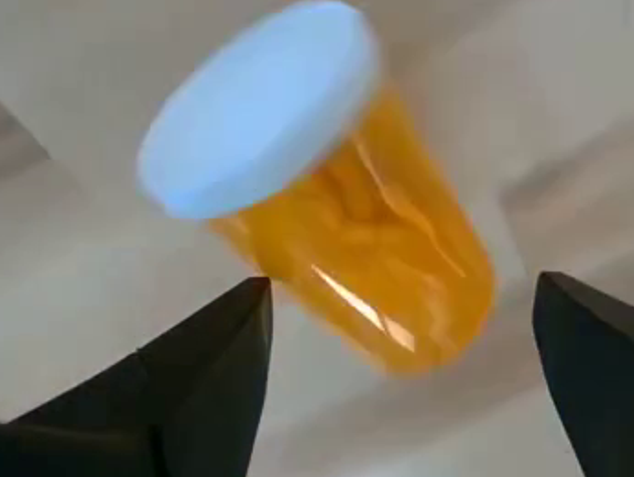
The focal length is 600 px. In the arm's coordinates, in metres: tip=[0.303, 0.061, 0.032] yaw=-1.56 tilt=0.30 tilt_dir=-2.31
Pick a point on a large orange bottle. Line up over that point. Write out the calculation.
Large orange bottle: pixel (332, 188)
Spot straight below the gripper: (397, 279)
Offset right in the image ≈ -0.011 m
Offset up in the image ≈ 0.018 m
Image right, in the arm's axes = (cos(yaw), sin(yaw)) = (cos(-1.56), sin(-1.56)) = (0.011, -1.000)
Image up, in the arm's axes = (-sin(yaw), cos(yaw)) = (1.000, 0.011)
Move = offset right × image right + offset up × image up = -0.011 × (0.011, -1.000) + 0.018 × (1.000, 0.011) = (0.018, 0.011) m
Goal = tip + move = (0.303, 0.061) + (0.018, 0.011) = (0.321, 0.072) m
Distance to move = √(0.018² + 0.011²) = 0.021 m
Lined up to begin with (within 0.02 m)? 0.021 ≥ 0.02, so no
